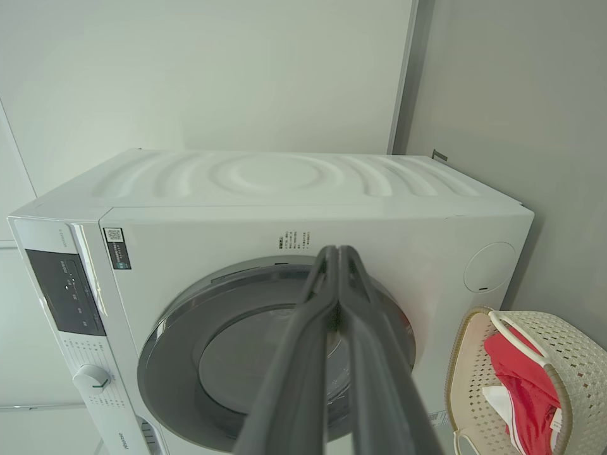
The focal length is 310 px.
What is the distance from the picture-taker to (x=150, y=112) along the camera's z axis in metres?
0.73

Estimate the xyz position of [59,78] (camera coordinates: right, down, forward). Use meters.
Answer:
(-0.526, -0.321, 0.683)

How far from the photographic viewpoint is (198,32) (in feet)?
2.21

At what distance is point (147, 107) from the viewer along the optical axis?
0.72 meters

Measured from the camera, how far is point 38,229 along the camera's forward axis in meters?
0.33

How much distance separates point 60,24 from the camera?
646mm

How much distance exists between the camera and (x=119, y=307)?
1.211 ft

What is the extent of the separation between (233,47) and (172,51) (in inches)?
5.09

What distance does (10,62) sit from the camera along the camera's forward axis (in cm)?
66.7

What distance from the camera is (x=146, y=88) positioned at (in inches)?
27.71

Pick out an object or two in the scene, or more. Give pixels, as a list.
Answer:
- washing machine [276,183]
- basket [599,380]

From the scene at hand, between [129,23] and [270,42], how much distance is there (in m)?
0.29

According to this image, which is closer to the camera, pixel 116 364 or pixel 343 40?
pixel 116 364

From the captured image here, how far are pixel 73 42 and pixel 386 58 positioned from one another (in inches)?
26.67

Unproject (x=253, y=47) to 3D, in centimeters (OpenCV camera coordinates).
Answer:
(-11.2, -40.2, 69.6)

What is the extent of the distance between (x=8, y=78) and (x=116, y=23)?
0.883 ft
